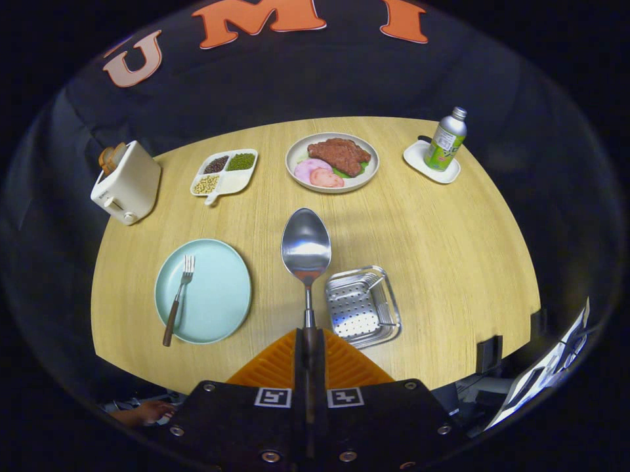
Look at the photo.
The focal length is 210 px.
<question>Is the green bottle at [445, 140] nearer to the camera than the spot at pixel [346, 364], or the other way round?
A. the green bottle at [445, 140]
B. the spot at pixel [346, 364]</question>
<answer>B</answer>
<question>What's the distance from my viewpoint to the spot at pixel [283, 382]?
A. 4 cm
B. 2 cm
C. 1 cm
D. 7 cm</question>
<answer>D</answer>
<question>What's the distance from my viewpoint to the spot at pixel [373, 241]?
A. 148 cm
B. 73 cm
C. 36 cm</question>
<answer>C</answer>
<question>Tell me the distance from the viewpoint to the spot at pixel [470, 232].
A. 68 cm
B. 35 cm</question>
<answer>B</answer>
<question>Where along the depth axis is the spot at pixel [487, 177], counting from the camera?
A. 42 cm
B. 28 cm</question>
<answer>A</answer>
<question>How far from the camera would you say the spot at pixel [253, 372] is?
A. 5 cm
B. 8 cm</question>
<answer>B</answer>
